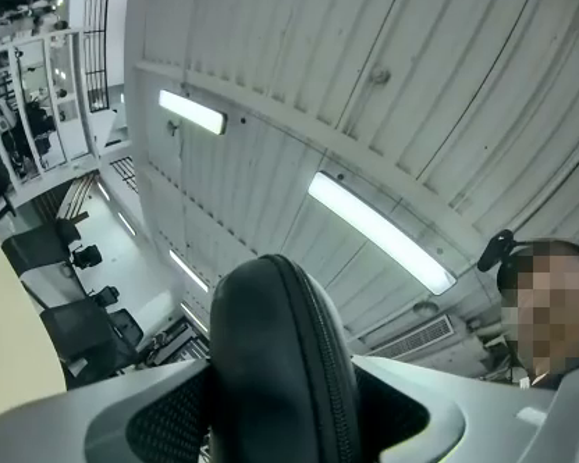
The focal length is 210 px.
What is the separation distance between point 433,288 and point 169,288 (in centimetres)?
607.4

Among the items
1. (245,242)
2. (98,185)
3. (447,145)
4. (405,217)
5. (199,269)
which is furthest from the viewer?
(98,185)

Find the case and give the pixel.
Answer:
[281, 430]

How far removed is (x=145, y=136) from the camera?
11.257ft

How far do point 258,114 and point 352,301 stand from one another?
2.272 meters

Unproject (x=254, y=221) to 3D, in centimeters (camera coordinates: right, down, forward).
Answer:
(-46.7, -13.3, 275.2)

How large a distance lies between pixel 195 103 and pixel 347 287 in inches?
99.29

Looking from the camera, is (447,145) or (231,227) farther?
(231,227)

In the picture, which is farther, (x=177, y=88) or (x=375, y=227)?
(x=177, y=88)

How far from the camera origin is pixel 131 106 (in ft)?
9.490

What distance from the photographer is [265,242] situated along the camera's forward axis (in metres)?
2.813

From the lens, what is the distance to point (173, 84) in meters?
2.379

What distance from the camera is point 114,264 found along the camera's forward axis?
490.3 cm

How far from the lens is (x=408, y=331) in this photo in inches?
79.14

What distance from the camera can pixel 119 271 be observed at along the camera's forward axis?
486.3 centimetres

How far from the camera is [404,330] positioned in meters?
2.064

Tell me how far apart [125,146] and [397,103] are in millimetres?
4260

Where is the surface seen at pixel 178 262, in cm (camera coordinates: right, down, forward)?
(-230.6, 60.4, 401.4)
